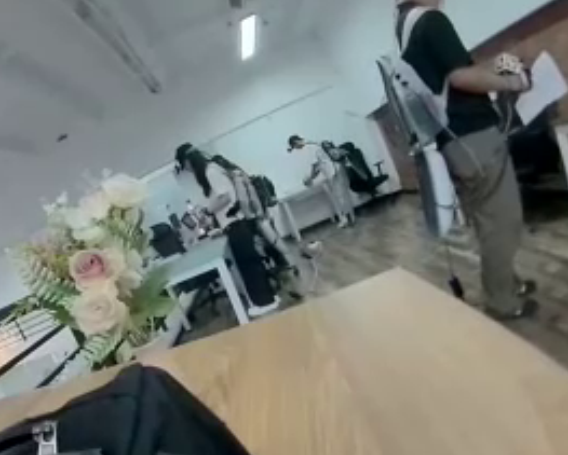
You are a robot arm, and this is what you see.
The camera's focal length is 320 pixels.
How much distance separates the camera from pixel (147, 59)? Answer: 438 cm
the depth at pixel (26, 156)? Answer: 457 cm
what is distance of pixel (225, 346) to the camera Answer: 58 cm
